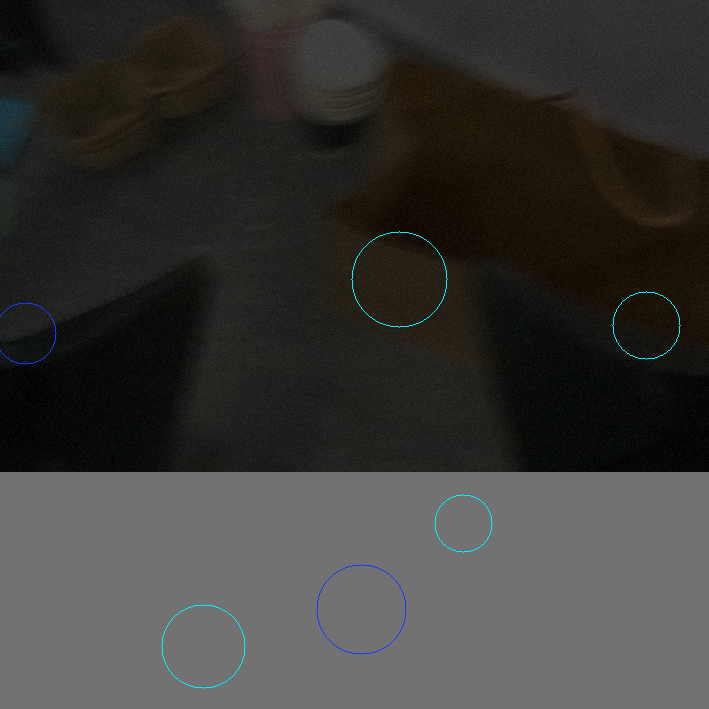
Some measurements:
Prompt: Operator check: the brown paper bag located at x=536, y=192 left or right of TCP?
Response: Right

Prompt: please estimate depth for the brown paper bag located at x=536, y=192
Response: 35.8 centimetres

